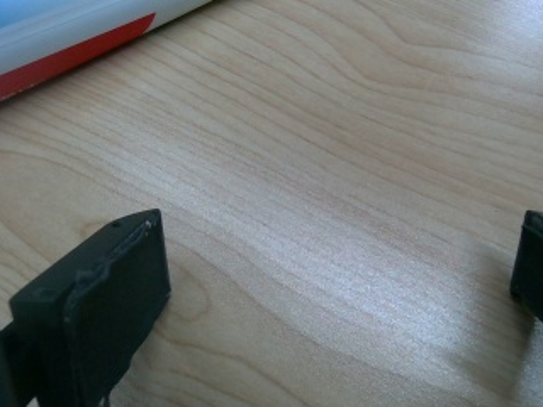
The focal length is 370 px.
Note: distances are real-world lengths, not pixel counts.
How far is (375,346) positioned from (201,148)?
0.261ft

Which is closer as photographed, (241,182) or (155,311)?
(155,311)

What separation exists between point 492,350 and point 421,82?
3.54 inches

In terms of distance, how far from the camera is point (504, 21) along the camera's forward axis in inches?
5.46

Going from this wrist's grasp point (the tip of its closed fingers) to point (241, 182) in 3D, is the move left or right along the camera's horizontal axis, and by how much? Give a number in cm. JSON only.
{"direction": "left", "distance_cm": 2.8}

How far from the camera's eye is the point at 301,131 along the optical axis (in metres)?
0.122

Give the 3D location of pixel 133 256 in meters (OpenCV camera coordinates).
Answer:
(-0.026, 0.010, 0.073)

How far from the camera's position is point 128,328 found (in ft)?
0.236

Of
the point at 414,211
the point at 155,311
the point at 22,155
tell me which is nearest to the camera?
the point at 155,311

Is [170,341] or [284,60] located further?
[284,60]

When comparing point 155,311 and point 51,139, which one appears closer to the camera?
point 155,311

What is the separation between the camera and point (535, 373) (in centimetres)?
8.4

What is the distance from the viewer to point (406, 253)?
0.329 ft

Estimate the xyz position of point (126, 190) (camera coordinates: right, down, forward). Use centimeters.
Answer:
(-4.4, -0.4, 11.8)

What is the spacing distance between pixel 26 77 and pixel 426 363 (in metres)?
0.150

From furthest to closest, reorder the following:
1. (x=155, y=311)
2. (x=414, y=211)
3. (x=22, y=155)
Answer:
(x=22, y=155), (x=414, y=211), (x=155, y=311)

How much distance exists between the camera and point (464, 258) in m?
0.098

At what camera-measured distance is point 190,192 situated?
4.54 inches

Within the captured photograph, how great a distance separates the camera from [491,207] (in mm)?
104

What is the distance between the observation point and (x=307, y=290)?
9.8 cm

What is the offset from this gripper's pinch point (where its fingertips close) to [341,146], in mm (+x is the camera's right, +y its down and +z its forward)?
(3, -25, 7)

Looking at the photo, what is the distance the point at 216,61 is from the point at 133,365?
0.342 feet

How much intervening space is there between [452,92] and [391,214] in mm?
55

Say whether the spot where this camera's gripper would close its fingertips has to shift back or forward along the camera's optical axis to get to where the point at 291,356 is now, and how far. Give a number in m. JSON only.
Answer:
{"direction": "back", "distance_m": 0.019}

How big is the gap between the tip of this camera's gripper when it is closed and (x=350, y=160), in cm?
2.1

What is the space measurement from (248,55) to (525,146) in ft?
0.335

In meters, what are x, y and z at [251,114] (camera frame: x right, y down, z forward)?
(-0.006, -0.030, 0.127)
